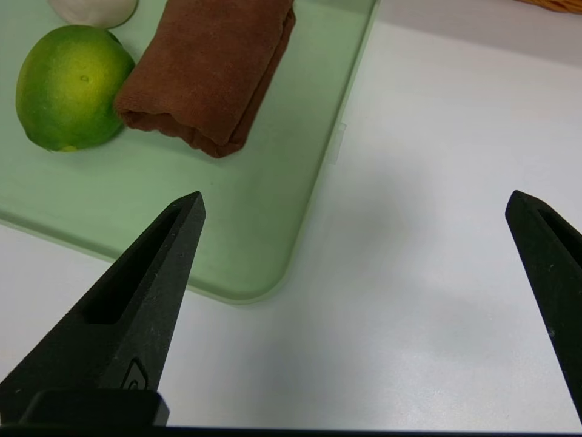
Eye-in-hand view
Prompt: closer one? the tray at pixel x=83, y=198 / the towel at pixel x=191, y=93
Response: towel

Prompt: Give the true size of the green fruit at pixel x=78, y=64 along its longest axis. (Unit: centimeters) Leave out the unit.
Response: 7.9

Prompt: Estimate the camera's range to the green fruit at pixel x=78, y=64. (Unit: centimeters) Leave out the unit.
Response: 23.4

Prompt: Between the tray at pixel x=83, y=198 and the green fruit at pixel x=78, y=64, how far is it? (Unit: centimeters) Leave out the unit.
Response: 9.5

